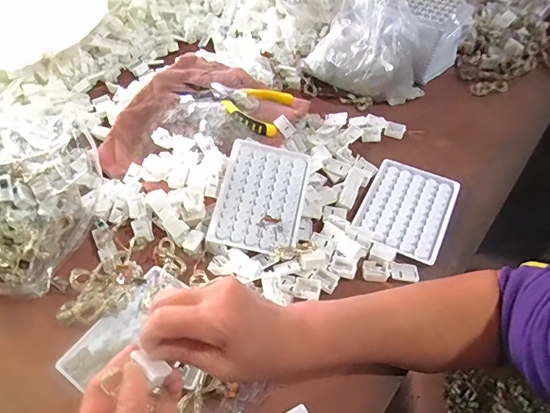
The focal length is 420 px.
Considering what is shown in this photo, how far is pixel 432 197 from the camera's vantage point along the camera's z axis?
505mm

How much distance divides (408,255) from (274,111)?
24.7 cm

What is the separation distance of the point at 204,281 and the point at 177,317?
158 millimetres

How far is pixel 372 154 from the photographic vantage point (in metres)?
0.568

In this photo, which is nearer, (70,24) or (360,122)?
(360,122)

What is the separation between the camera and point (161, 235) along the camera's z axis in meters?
0.477

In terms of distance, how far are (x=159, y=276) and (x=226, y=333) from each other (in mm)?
180

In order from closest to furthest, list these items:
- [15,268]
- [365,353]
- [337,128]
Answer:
[365,353], [15,268], [337,128]

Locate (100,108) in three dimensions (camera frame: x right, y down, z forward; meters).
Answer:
(-0.261, -0.147, 0.620)

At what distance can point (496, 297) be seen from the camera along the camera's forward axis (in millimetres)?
358

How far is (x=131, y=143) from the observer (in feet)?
1.784

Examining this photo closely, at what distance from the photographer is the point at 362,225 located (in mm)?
484

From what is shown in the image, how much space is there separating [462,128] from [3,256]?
1.944ft

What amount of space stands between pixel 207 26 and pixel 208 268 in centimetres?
52.2

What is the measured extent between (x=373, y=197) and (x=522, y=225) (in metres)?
0.597

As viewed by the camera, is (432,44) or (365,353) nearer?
(365,353)

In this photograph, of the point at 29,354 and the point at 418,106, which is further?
the point at 418,106

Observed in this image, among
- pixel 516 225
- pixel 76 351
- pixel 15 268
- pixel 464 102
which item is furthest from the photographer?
pixel 516 225

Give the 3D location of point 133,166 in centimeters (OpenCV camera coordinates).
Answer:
(-17.7, -4.9, 51.8)

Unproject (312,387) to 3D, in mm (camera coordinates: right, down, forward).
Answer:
(32, 153, 357)

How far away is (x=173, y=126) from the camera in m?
0.534

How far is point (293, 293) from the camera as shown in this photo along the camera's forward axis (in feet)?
1.391

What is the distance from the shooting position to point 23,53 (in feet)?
2.233
